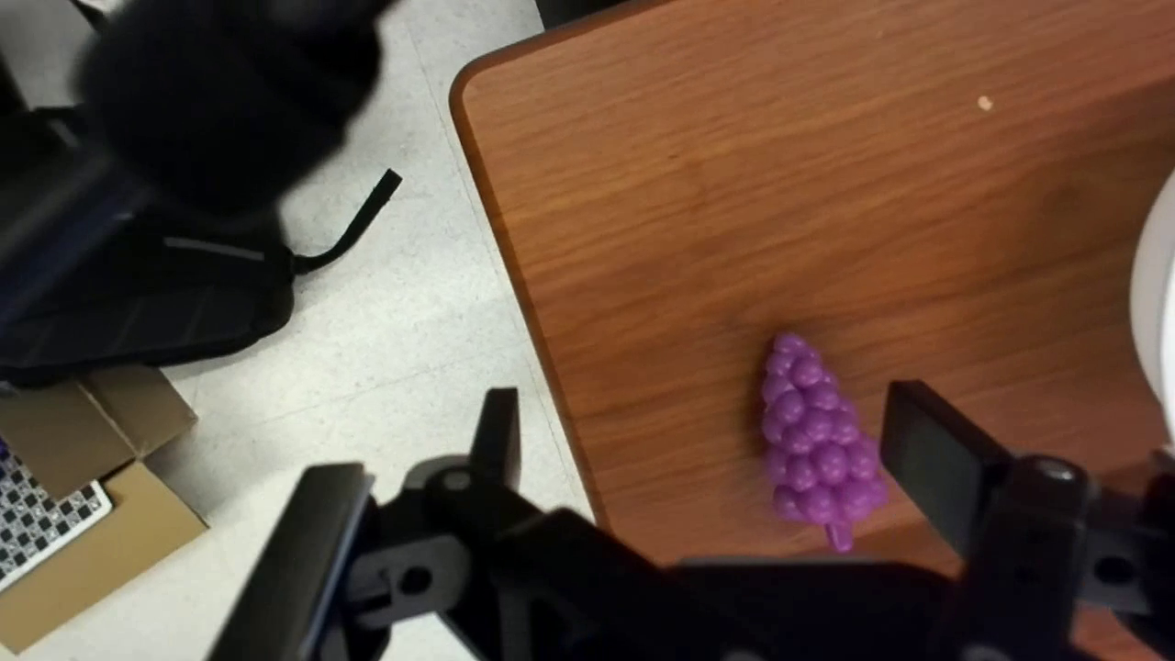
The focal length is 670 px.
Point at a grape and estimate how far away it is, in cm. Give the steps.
Pixel: (819, 433)
Edges: (767, 449), (864, 434)
Size in the image = sqrt((864 - 767)^2 + (449 - 434)^2) = 98 px
Physical size ≈ 3.7 cm
Depth = focal length * physical size / size in the image = 670 * 3.7 / 98 = 25.3 cm
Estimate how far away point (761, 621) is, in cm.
8.0
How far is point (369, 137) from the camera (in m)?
0.954
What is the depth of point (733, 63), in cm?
24.7
